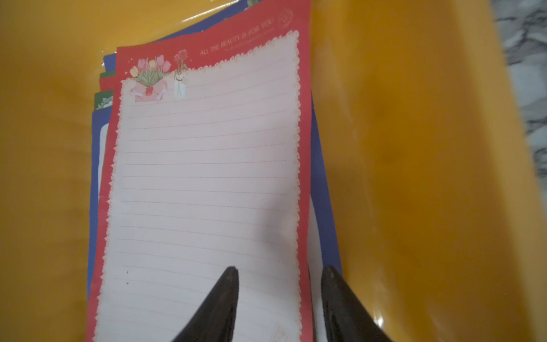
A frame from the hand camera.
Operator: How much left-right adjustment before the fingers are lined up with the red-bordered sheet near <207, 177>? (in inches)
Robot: left 1.8 inches
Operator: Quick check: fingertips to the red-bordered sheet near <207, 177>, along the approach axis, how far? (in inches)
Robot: 1.9 inches
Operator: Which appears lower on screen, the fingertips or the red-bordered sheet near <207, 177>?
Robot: the fingertips
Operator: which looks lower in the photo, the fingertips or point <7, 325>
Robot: point <7, 325>
